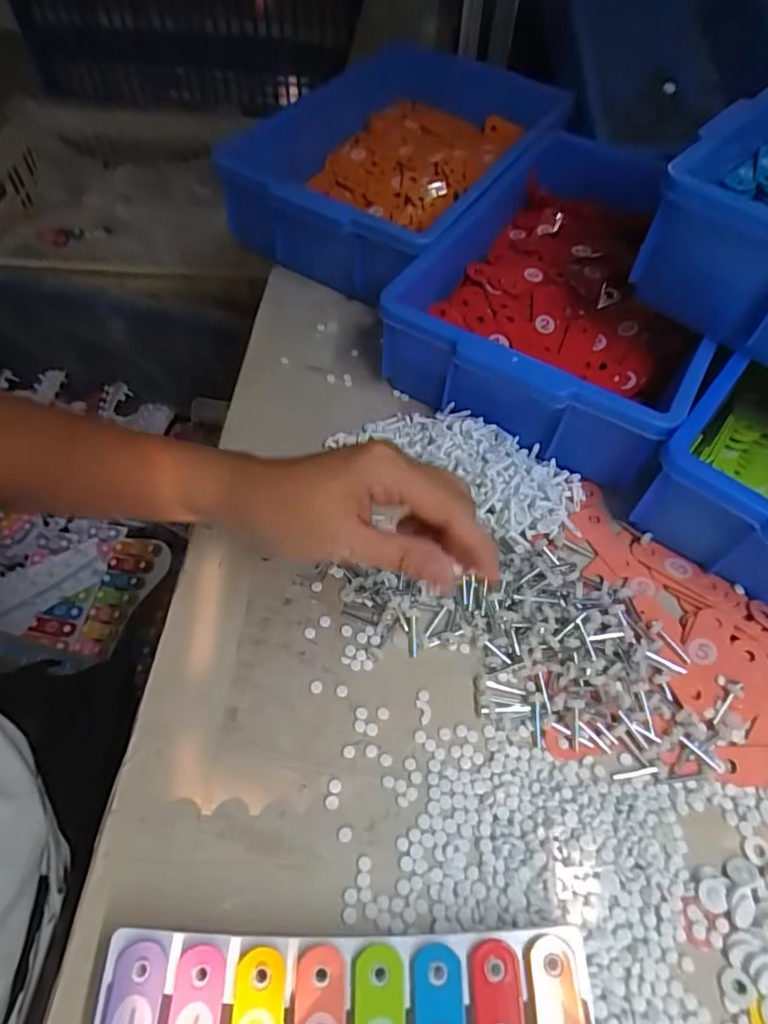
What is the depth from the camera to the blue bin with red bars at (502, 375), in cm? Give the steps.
Edge pixels: (399, 273), (686, 418)
Real size parallel to the image plane ≈ 29.7 cm
Size in pixels = sqrt((686 - 399)^2 + (418 - 273)^2) = 322 px
Focal length ≈ 580 px
Depth = focal length * real size / size in pixels = 580 * 29.7 / 322 = 53.5 cm
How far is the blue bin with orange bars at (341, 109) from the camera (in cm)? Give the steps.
Edge pixels: (277, 263), (484, 63)
Real size parallel to the image plane ≈ 30.8 cm
Size in pixels = sqrt((484 - 277)^2 + (263 - 63)^2) = 288 px
Depth = focal length * real size / size in pixels = 580 * 30.8 / 288 = 62.0 cm
